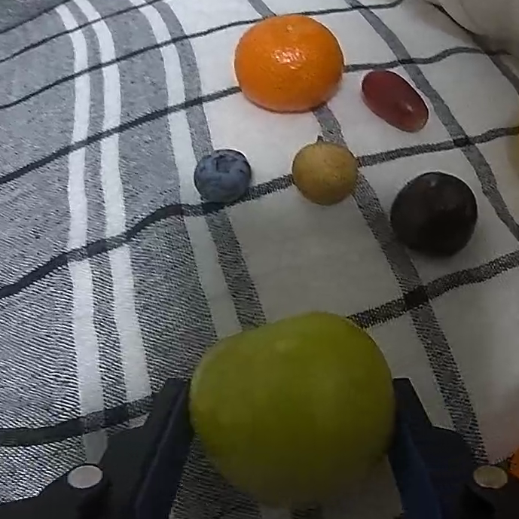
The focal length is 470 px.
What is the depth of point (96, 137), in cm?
19.3
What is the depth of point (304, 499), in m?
0.096
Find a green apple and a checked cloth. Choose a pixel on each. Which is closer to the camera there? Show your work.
Green apple: at (293, 407), depth: about 8.8 cm
Checked cloth: at (55, 267), depth: about 15.7 cm
Depths: 8.8 < 15.7
Answer: green apple
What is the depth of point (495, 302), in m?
0.145
